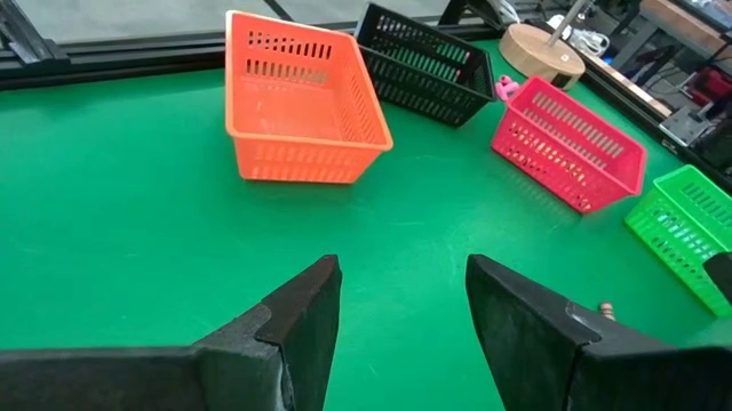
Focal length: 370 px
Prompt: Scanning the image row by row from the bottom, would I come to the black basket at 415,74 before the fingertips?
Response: No

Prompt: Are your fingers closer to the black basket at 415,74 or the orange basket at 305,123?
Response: The orange basket

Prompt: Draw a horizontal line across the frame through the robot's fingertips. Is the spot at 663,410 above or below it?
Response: Below

